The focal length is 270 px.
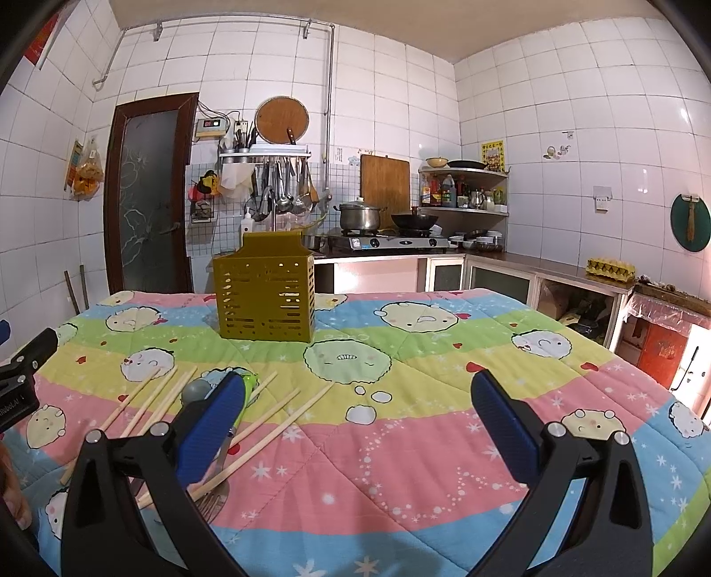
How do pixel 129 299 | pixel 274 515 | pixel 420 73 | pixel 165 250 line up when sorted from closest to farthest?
pixel 274 515, pixel 129 299, pixel 165 250, pixel 420 73

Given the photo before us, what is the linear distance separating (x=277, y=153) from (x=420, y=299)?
4.766 feet

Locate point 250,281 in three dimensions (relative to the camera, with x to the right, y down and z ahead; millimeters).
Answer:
(-157, -15, 385)

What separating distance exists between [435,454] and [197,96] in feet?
6.83

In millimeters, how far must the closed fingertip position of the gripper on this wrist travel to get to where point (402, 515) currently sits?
115

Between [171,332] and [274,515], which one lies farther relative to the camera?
[171,332]

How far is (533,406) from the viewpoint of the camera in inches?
8.85

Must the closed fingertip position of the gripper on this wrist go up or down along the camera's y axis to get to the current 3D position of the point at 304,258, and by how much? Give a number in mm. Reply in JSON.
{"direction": "up", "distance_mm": 82}

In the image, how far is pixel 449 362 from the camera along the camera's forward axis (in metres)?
0.33

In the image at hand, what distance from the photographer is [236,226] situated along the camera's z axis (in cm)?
158.7

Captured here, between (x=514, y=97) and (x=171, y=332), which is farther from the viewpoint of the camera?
(x=514, y=97)

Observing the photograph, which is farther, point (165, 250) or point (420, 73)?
point (420, 73)

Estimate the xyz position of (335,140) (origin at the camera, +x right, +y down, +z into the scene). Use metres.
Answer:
(-0.150, -1.068, 1.726)

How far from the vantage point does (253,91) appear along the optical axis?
4.554 ft

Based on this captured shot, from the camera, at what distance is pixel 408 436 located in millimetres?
210

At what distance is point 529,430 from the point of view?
0.207 ft

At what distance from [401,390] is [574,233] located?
190.2cm

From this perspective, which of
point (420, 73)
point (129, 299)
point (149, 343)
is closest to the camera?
point (149, 343)

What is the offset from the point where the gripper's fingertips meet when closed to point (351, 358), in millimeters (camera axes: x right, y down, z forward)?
(-7, 50, 220)

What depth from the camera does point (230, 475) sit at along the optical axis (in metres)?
0.16

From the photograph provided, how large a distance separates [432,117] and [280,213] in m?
1.62

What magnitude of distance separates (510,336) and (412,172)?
78.23 inches

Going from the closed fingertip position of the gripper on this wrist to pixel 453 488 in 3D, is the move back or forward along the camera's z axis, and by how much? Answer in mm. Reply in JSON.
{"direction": "forward", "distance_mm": 21}

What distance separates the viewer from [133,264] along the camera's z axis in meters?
1.35

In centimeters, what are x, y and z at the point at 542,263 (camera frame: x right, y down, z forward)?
(117.6, -17.8, 144.1)

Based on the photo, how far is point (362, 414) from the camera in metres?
0.24

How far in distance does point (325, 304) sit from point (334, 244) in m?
1.12
